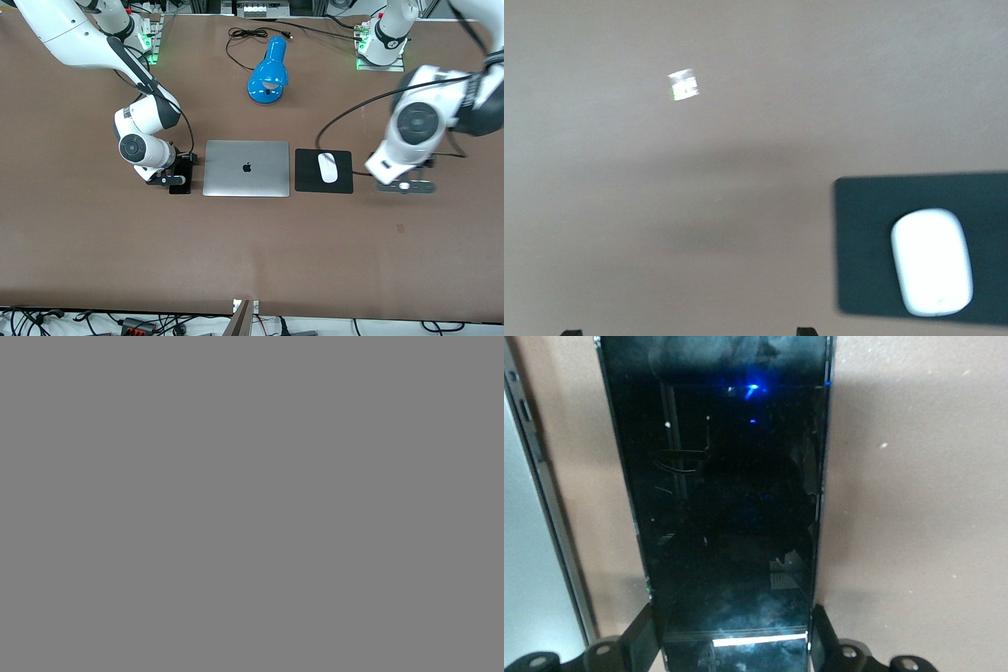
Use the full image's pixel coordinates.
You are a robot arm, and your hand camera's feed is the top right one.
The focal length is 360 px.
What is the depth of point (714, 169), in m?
0.41
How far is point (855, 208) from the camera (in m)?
0.38
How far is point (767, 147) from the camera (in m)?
0.39
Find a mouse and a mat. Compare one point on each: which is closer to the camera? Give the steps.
Mouse: pixel (932, 261), depth ≈ 34.3 cm
Mat: pixel (864, 242), depth ≈ 38.3 cm
Comparison: 34.3 < 38.3
Closer: mouse
